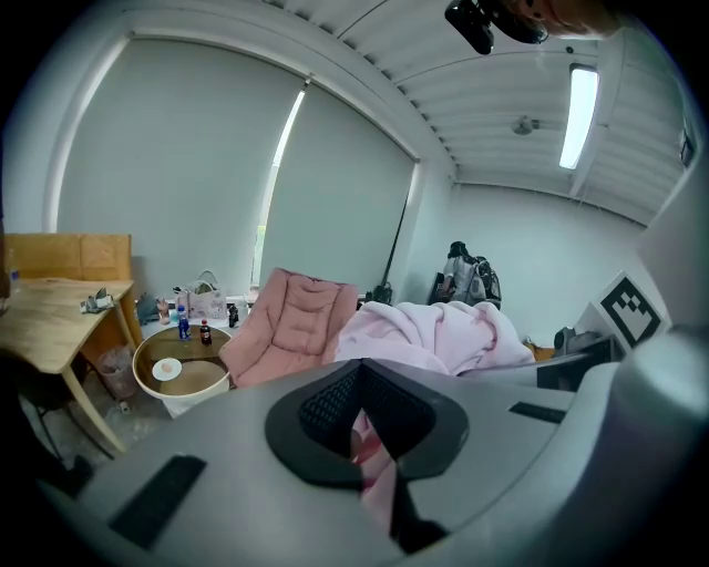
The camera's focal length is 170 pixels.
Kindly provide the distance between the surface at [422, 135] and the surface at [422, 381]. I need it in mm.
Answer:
Just about 2567 mm.
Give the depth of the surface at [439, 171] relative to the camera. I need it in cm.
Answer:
211.5 cm or so.
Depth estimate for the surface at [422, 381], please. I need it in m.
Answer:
That's 0.076 m.
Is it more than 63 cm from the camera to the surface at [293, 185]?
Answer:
yes
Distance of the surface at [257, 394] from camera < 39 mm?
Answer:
no
